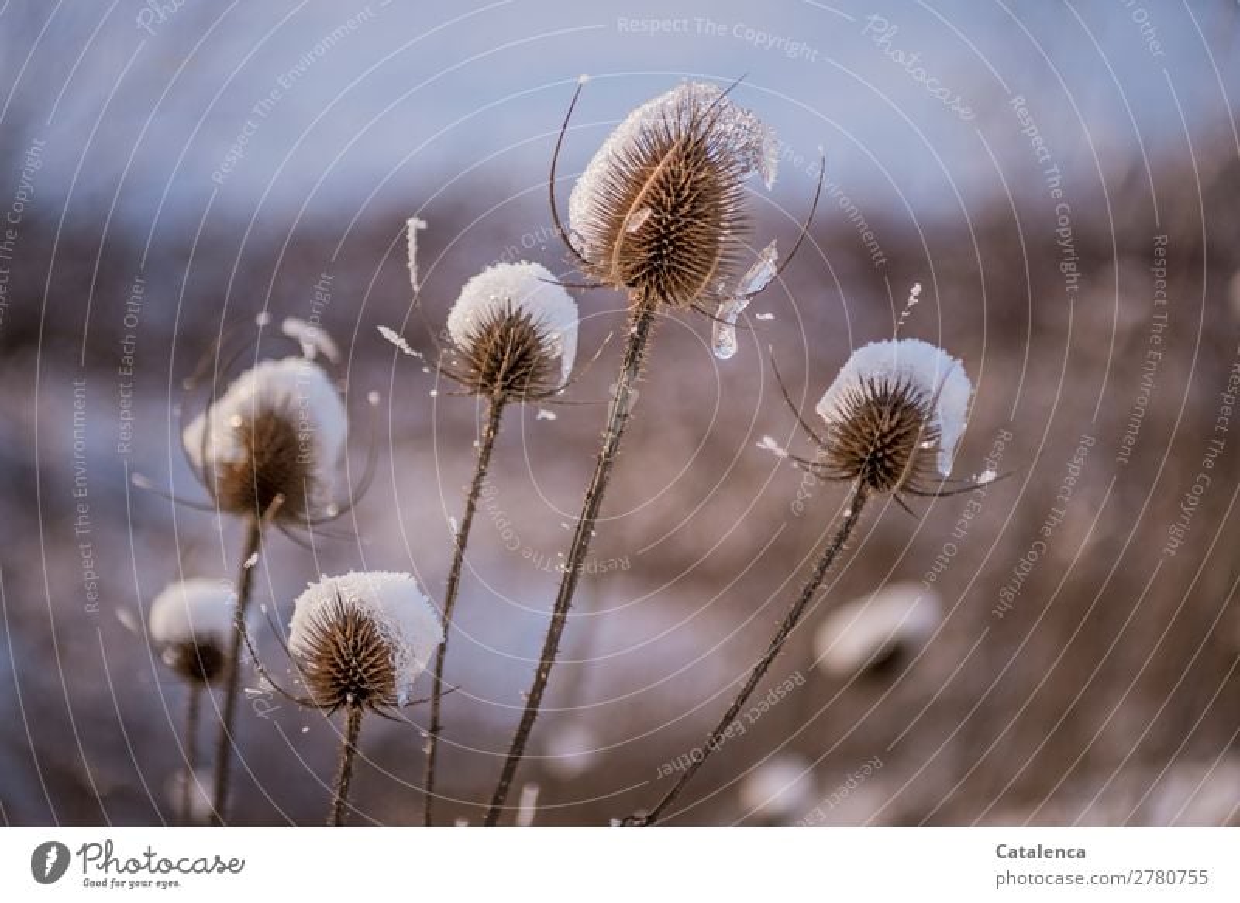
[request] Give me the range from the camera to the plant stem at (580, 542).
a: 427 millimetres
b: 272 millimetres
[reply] a
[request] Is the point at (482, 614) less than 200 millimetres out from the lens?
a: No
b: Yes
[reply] a
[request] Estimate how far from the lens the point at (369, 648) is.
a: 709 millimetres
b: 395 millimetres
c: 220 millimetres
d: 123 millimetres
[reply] b
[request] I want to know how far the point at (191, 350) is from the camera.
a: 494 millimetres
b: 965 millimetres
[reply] a
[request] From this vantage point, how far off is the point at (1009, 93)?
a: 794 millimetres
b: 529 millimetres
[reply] b
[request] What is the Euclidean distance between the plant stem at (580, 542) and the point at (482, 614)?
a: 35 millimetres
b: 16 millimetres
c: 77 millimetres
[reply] c
